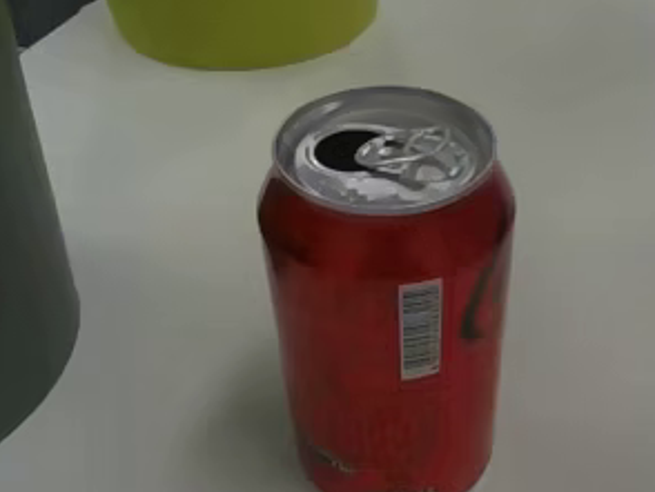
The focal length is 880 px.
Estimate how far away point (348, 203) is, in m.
0.203
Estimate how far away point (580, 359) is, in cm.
34.0
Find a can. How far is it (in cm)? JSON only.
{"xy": [388, 252], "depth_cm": 20.4}
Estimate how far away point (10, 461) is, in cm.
29.9
